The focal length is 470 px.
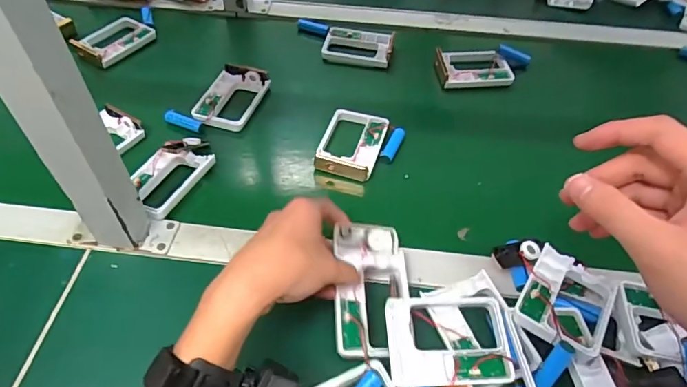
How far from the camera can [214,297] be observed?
301mm

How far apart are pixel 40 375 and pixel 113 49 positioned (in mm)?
455

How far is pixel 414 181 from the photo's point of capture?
53.4cm

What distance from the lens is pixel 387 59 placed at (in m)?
0.66

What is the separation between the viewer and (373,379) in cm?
36.1

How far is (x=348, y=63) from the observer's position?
66.8cm

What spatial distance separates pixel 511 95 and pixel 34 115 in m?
0.54

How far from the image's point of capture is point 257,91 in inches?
23.96

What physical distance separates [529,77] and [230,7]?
45.9 centimetres

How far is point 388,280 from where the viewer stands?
0.41 metres

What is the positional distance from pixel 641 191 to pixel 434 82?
40.7 cm

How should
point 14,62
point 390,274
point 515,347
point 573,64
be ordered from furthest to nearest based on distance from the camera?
point 573,64, point 390,274, point 515,347, point 14,62

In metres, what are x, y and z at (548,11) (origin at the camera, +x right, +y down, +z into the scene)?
(0.343, -0.304, 0.789)

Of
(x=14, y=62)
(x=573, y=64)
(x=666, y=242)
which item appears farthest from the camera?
(x=573, y=64)

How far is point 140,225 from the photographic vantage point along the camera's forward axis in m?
0.46

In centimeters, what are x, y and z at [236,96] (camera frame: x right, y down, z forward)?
(-13.7, -12.5, 60.7)

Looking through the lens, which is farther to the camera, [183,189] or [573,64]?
[573,64]

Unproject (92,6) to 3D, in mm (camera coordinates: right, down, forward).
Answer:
(-412, -307, 777)

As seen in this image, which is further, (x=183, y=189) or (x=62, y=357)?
(x=183, y=189)

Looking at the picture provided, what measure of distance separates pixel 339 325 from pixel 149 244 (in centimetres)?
21.0

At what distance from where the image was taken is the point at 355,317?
0.39 meters

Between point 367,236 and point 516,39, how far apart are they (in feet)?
1.50

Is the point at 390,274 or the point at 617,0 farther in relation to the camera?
the point at 617,0
